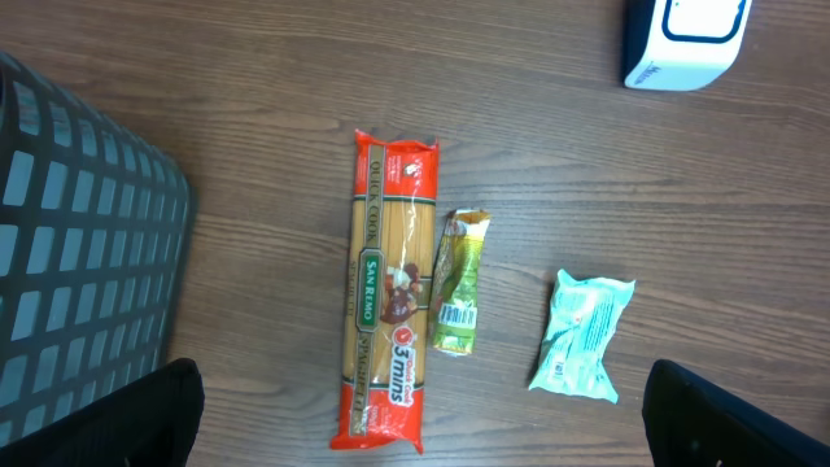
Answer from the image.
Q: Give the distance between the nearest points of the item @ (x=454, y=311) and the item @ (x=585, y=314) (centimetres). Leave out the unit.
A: 7.4
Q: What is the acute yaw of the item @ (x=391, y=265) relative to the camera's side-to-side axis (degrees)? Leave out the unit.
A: 86
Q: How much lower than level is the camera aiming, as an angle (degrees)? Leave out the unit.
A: 87
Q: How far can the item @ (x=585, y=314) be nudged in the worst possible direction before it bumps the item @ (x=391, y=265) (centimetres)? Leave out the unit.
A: 10.7
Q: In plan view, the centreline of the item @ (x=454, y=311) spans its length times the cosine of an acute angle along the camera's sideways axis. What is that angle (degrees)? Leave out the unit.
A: 82
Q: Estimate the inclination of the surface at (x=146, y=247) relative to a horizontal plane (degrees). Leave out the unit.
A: 84
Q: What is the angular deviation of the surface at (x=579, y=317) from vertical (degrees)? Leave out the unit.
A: 83
